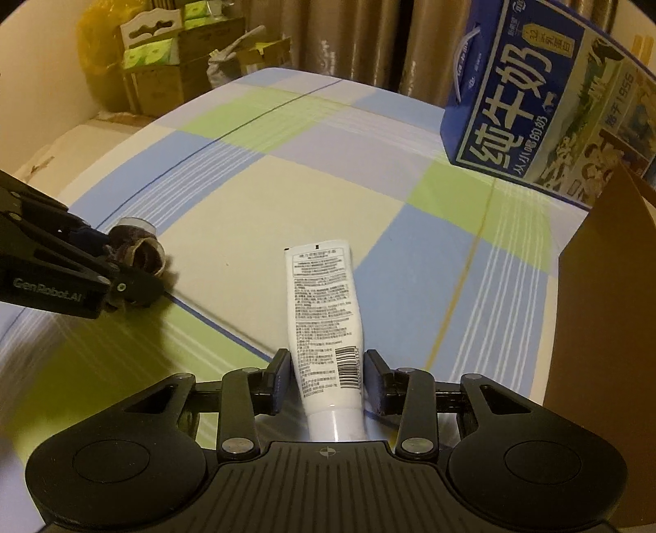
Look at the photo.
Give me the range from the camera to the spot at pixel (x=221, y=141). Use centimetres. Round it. Maybe 30 cm.
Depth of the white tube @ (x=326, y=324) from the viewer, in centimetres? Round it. It's roughly 15 cm from the lens.
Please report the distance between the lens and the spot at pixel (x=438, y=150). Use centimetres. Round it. About 32 cm.
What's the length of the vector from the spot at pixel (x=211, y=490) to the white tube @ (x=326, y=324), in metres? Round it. Just about 0.12 m.
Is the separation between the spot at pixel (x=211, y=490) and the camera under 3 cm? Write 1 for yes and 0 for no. 0
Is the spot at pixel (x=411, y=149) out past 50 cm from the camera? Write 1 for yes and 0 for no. 0
